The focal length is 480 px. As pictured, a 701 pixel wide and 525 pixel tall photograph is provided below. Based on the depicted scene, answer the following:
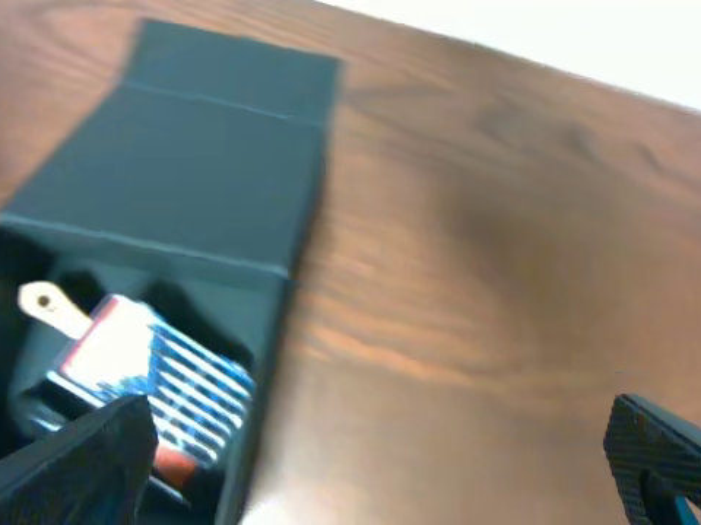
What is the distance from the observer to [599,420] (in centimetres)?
39.8

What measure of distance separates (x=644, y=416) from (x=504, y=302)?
349 mm

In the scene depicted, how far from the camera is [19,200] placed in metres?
0.339

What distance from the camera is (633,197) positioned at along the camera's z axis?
454 millimetres

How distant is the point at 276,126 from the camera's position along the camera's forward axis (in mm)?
443

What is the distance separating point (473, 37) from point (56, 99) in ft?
1.326

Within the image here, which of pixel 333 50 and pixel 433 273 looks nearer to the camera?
pixel 433 273

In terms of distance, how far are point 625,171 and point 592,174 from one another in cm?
3.7

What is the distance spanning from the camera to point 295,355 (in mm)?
398

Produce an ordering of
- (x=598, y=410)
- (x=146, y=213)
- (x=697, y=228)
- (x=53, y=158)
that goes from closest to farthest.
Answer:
(x=146, y=213), (x=53, y=158), (x=598, y=410), (x=697, y=228)

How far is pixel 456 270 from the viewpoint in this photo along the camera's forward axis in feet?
1.390

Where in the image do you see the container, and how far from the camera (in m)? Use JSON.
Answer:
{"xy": [208, 175], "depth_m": 0.387}

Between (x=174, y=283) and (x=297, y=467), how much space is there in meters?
0.180

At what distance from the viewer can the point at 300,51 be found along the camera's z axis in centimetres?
47.0

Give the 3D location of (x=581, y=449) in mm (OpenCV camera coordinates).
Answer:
(197, 160, 391)

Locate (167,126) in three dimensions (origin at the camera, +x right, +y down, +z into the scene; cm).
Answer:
(-15.9, -11.9, 42.0)

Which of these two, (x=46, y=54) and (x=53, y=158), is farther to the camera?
(x=46, y=54)

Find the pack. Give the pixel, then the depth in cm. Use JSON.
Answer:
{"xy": [164, 371], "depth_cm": 36.0}

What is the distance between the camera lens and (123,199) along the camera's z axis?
0.354 meters
